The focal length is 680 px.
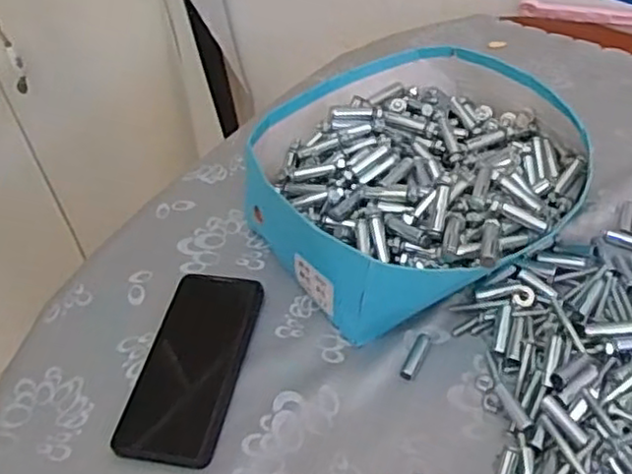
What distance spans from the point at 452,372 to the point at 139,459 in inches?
9.62

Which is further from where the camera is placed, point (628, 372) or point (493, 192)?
point (493, 192)

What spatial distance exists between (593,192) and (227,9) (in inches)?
36.03

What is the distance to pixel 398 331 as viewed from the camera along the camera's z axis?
1.890 ft

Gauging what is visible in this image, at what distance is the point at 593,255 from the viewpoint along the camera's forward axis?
593 millimetres

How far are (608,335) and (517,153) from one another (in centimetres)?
17.8

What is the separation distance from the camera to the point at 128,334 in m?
0.60

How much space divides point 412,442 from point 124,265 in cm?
31.5

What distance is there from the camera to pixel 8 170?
49.01 inches

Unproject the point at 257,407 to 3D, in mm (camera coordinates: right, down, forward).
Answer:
(-44, 130, 541)

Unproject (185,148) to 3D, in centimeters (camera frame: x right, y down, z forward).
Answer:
(-27.5, -19.1, 145.7)

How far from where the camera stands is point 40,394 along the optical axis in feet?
1.87

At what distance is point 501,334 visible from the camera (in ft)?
1.78

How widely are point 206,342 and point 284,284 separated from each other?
8.5cm

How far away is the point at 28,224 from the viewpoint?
1.32 meters

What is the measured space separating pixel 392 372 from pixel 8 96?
92.0cm

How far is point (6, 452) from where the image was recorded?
540 millimetres

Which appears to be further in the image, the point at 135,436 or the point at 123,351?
the point at 123,351

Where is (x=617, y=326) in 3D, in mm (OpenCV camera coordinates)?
(239, 70, 536)

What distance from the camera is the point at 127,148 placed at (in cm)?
138.9
